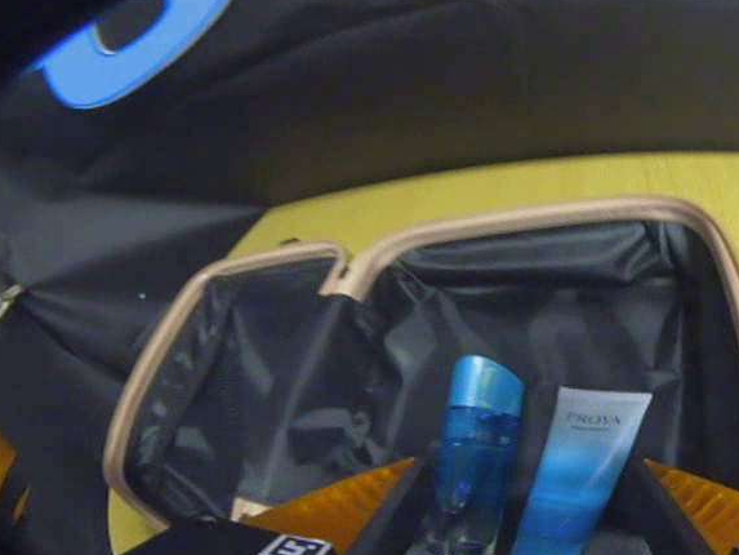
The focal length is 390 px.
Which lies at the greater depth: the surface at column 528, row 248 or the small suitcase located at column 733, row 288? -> surface at column 528, row 248
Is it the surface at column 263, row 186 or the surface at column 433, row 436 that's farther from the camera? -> surface at column 263, row 186
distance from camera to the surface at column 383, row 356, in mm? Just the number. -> 250
